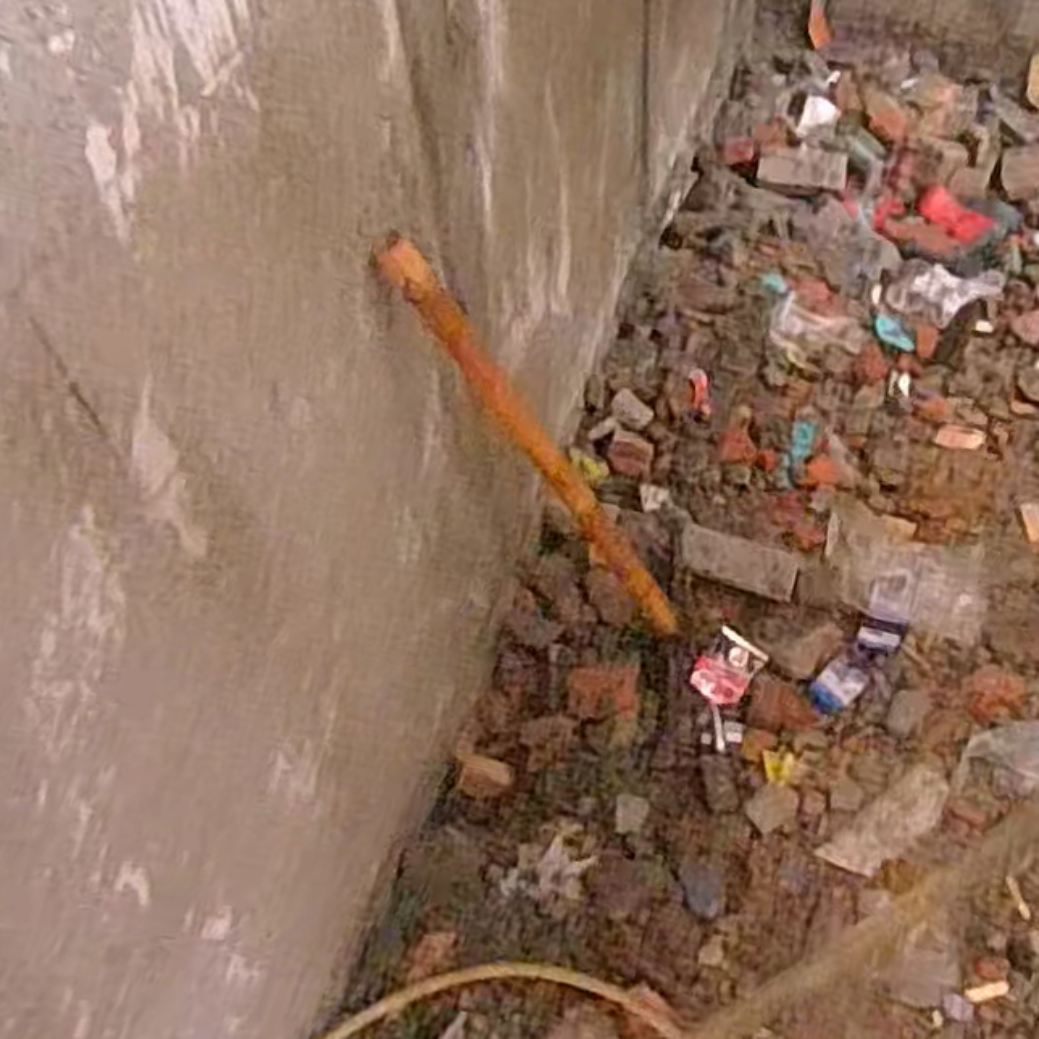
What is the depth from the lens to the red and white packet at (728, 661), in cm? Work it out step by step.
Edges: (749, 640), (705, 701)
Actual size across the line of sight ≈ 12.1 cm
Size in pixels = √((749 − 705)² + (701 − 640)²) = 75 px
Focal length ≈ 1070 px
Distance from the camera = focal length × actual size ÷ size in pixels = 1070 × 12.1 ÷ 75 = 172.6 cm
